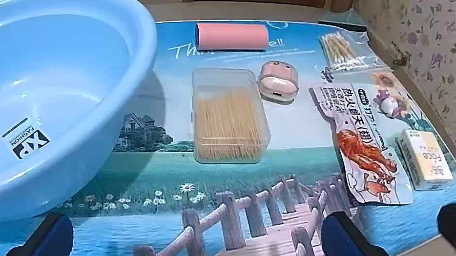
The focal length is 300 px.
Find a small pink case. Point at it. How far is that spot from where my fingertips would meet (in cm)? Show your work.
Where the fingertips would meet: pixel (196, 205), depth ≈ 13.1 cm
Small pink case: pixel (277, 82), depth ≈ 28.4 cm
Forward = object depth - fingertip depth = 28.4 - 13.1 = 15.3 cm
Right of the fingertips ≈ 7.9 cm
Down from the fingertips ≈ -7.9 cm
Distance = √(forward² + right² + down²) = √(15.3² + 7.9² + (-7.9)²) = 18.9 cm
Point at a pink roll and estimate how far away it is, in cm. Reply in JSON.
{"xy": [212, 35], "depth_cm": 33.8}
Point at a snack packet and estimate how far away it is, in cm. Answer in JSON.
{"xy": [375, 170], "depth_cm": 22.8}
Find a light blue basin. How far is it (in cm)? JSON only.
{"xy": [3, 115], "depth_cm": 26.3}
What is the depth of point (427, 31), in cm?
99.6
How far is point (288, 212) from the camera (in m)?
0.215
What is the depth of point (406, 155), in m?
0.249
